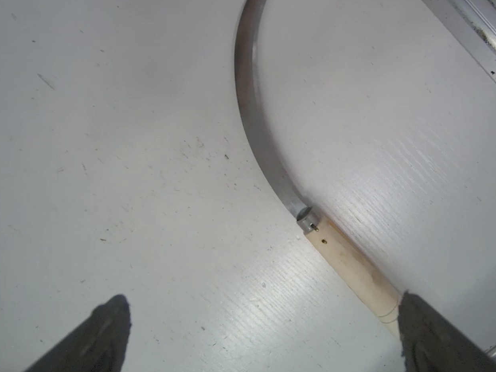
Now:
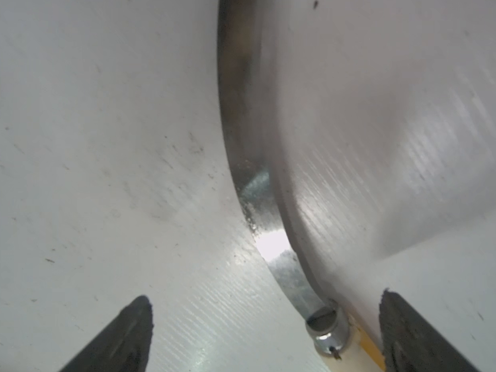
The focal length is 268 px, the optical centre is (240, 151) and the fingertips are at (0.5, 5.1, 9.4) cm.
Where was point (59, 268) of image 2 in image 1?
[108, 245]
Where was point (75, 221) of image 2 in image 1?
[124, 204]
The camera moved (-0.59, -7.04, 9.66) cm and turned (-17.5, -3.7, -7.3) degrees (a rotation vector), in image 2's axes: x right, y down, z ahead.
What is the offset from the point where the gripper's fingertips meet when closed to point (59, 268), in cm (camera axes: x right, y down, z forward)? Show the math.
Match in image 1: (108, 245)
Lens distortion: small
Corrected for the turn = (108, 245) rotated by (17.5, 3.7, 7.3) degrees = (129, 143)
Parallax in y = 143 - 268 = -125 px
Pixels from centre = 143 - 151 = -8 px
Depth = (focal length × move down - pixels from centre × move ahead) / parallax = (268 × (-7.04) - (-8) × 9.66) / (-125) = (-1886.72 - (-77.28)) / (-125) = -1809.44 / (-125) = 14.5 cm
Right of the camera ≈ -9.8 cm
Down from the camera ≈ 5.9 cm
From the fingertips = (right, down, depth) - fingertips = (-9.8, 5.9, 14.5) - (0.5, 5.1, 9.4) = (-10.3, 0.8, 5.1) cm
Between the fingers? no
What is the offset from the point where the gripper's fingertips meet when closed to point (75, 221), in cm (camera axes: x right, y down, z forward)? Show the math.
Match in image 1: (124, 204)
Lens distortion: small
Corrected for the turn = (124, 204) rotated by (17.5, 3.7, 7.3) degrees = (144, 108)
Parallax in y = 108 - 221 = -113 px
Pixels from centre = 108 - 151 = -43 px
Depth = (focal length × move down - pixels from centre × move ahead) / parallax = (268 × (-7.04) - (-43) × 9.66) / (-113) = (-1886.72 - (-415.38)) / (-113) = -1471.34 / (-113) = 13.0 cm
Right of the camera ≈ -8.0 cm
Down from the camera ≈ 3.2 cm
From the fingertips = (right, down, depth) - fingertips = (-8.0, 3.2, 13.0) - (0.5, 5.1, 9.4) = (-8.5, -1.9, 3.6) cm
Between the fingers? no
